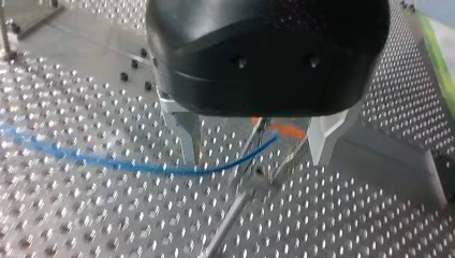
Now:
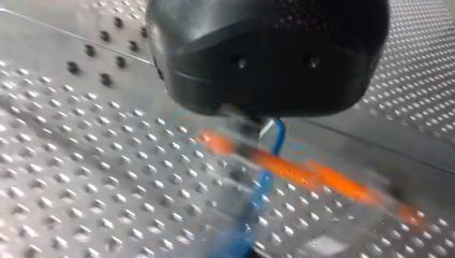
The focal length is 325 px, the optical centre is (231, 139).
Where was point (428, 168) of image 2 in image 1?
[376, 155]
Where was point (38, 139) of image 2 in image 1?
[106, 126]
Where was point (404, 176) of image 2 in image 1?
[357, 161]
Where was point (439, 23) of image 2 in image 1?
[400, 43]
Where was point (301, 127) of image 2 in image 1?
[285, 124]
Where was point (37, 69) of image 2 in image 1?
[97, 77]
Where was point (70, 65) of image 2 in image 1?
[120, 74]
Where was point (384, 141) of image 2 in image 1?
[345, 136]
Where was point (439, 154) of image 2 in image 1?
[385, 146]
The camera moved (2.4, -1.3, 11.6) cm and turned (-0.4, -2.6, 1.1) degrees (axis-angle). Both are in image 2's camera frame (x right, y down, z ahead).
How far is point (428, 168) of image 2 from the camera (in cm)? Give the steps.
In image 1: (376, 155)
Lens distortion: small
Corrected for the turn = (376, 155) rotated by (0.4, 2.6, -1.1) degrees = (394, 150)
Parallax in x = 394 − 428 = -34 px
Pixels from centre = 394 − 231 = 163 px
Depth = (focal length × move right − pixels from centre × move ahead) ÷ parallax = (325 × 2.4 − 163 × 11.6) ÷ (-34) = (780 − 1890.8) ÷ (-34) = -1110.8 ÷ (-34) = 32.7 cm
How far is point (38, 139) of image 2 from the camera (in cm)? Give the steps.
In image 1: (106, 126)
Lens distortion: small
Corrected for the turn = (106, 126) rotated by (0.4, 2.6, -1.1) degrees = (122, 126)
Parallax in x = 122 − 38 = 84 px
Pixels from centre = 122 − 231 = -109 px
Depth = (focal length × move right − pixels from centre × move ahead) ÷ parallax = (325 × 2.4 − (-109) × 11.6) ÷ 84 = (780 − (-1264.4)) ÷ 84 = 2044.4 ÷ 84 = 24.3 cm
